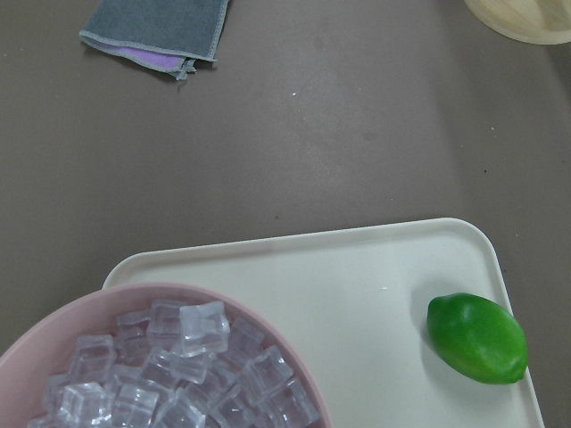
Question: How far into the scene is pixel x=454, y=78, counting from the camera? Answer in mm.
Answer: 387 mm or so.

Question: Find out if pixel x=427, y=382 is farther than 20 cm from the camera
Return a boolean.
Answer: True

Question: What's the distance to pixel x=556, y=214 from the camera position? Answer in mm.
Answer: Maybe 343 mm.

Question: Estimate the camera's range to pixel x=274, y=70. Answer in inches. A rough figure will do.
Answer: 16 in or so.

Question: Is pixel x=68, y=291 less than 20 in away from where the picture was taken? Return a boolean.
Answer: True

